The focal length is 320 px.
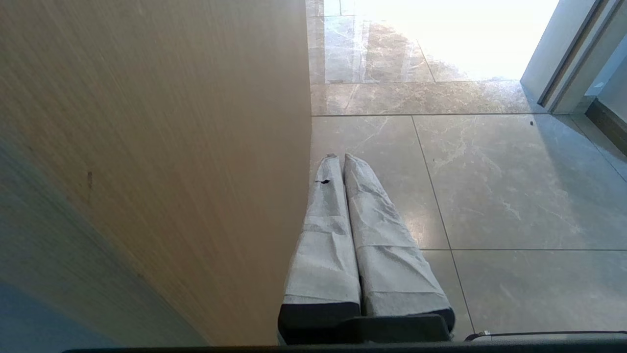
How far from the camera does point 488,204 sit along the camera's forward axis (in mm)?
964

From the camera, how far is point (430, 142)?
116.1 cm

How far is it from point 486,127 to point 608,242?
1.728 ft

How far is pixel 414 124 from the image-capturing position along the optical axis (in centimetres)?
123.6

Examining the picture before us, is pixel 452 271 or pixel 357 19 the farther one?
pixel 357 19

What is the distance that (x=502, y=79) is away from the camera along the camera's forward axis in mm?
1439

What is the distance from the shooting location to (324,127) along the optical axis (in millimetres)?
1243

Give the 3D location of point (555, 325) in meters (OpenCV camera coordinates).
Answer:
(0.554, 0.332, 0.722)

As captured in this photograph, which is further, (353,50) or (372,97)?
(353,50)

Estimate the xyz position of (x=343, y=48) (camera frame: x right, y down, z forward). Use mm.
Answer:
(162, -709, 1706)

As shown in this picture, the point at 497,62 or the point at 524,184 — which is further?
the point at 497,62

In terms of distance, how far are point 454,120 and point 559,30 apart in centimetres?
48.8

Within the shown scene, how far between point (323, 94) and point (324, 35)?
622 mm

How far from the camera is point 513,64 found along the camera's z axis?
1518mm

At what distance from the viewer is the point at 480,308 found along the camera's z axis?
2.476ft

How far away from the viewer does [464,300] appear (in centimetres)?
76.9

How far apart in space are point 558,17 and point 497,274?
1026mm
